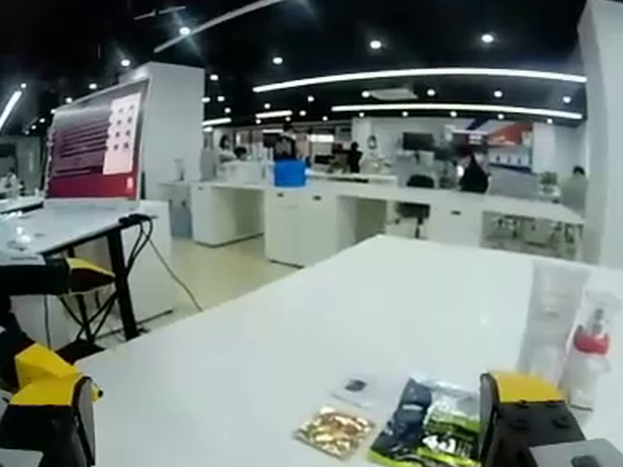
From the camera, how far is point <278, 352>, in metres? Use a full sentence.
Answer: Relative to the camera, point <278, 352> sits at a depth of 0.46m.
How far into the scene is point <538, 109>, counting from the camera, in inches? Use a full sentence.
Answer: Measured from the camera, point <538, 109> is 180in away.
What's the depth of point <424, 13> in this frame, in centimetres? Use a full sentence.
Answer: Point <424, 13> has a depth from the camera of 313cm.
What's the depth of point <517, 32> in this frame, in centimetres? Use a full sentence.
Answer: In this image, the depth of point <517, 32> is roughly 293cm.
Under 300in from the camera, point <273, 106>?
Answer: Yes
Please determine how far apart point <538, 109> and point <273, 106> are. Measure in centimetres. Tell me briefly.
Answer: Straight-line distance, point <538, 109> to point <273, 106>: 461cm.
